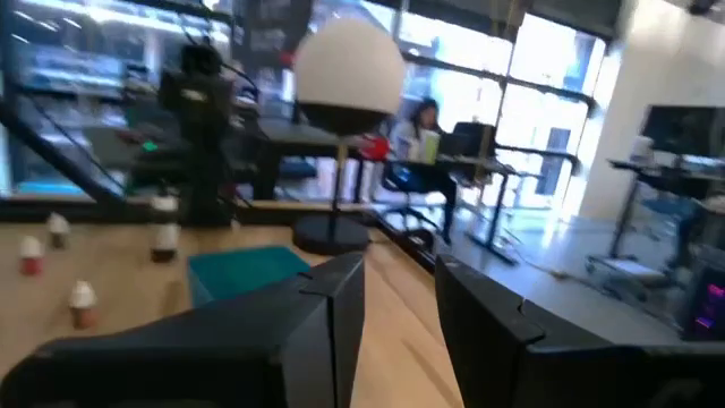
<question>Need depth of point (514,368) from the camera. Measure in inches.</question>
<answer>I'd estimate 2.4 in.</answer>
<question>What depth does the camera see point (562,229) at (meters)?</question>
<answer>4.278 m.</answer>
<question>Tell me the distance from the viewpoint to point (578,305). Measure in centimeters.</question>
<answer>Looks like 253.7 cm.</answer>
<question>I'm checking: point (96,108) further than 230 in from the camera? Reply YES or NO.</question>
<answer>NO.</answer>
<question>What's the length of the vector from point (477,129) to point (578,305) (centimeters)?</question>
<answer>About 150.8 cm apart.</answer>
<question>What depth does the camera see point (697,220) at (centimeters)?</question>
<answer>Maybe 280.1 cm.</answer>
